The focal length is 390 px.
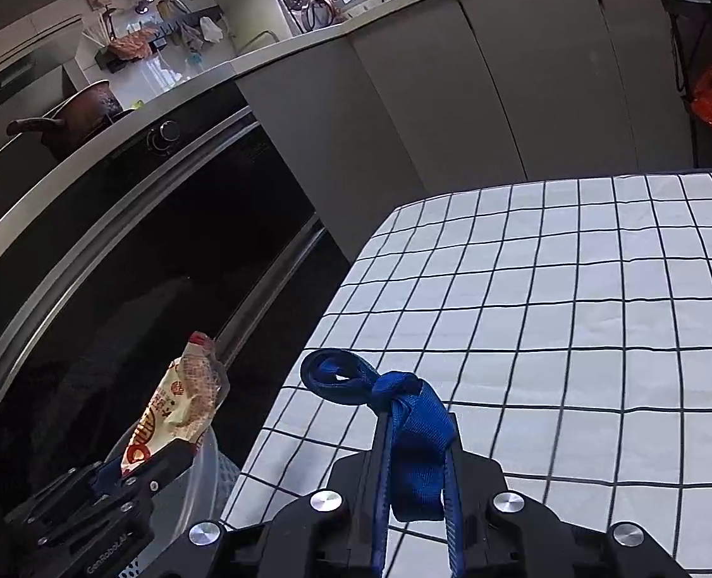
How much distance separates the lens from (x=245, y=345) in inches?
27.80

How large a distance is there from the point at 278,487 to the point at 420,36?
3.659ft

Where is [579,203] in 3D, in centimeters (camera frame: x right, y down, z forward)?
(22.3, -9.5, 34.5)

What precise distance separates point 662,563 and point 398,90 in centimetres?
123.4

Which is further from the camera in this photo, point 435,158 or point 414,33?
point 435,158

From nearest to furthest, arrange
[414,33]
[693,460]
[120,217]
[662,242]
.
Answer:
1. [693,460]
2. [662,242]
3. [120,217]
4. [414,33]

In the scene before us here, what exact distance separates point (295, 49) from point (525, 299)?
2.834 ft

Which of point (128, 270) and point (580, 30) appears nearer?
point (128, 270)

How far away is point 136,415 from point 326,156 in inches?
27.79

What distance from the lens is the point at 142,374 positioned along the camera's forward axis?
539mm

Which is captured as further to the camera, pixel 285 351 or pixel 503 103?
pixel 503 103

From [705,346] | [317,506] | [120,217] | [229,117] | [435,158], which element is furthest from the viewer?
[435,158]

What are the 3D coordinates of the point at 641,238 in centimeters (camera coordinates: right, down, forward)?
(24.2, -5.3, 26.9)

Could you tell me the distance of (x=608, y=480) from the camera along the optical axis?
0.155 meters

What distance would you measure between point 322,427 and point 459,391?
116mm

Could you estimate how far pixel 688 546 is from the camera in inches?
3.99

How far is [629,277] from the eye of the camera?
0.813 ft

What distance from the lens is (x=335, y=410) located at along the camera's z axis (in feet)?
1.007

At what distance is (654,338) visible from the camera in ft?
0.657

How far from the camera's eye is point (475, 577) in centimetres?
5.5

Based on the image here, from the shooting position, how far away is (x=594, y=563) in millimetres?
49

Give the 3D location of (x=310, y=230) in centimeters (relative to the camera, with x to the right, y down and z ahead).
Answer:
(-10.3, -13.3, 86.8)

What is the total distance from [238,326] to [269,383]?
13.0cm
